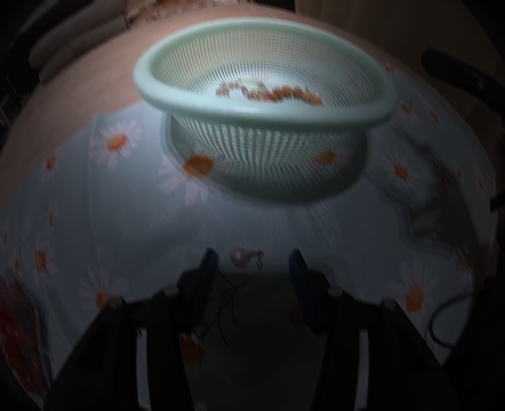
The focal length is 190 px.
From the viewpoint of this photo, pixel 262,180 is 142 mm away.
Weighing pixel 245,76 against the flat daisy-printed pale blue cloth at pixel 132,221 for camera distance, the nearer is the flat daisy-printed pale blue cloth at pixel 132,221.
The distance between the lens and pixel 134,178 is 135 mm.
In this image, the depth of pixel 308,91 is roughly 179 mm.
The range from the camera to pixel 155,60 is 106 mm.
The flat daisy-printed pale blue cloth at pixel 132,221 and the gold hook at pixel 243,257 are 84 mm apart.
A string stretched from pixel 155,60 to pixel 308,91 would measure 155 mm.
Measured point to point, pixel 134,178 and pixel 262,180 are 102 mm apart.
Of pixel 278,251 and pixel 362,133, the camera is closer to pixel 278,251.
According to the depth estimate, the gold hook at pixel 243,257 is 121 mm from the camera.
